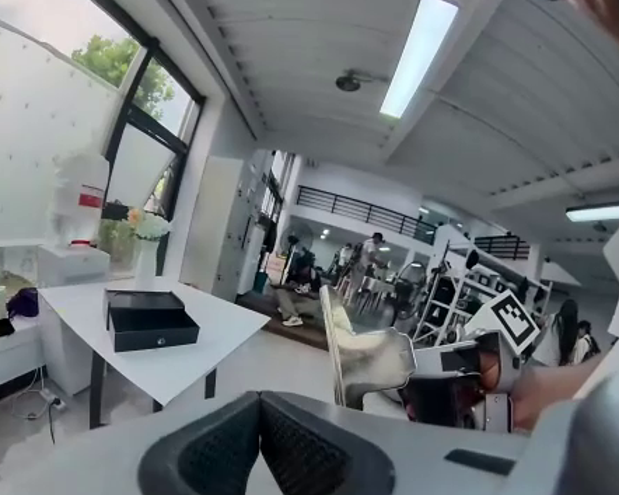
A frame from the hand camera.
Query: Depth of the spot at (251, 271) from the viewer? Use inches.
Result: About 125.1 inches
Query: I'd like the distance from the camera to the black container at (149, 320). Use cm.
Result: About 47.8 centimetres
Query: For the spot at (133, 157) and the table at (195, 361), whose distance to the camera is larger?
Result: The spot at (133, 157)
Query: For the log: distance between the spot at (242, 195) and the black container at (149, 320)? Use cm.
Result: About 195.0 centimetres
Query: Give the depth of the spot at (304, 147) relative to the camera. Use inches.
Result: About 131.8 inches
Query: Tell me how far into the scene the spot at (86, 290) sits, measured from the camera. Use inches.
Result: About 20.3 inches
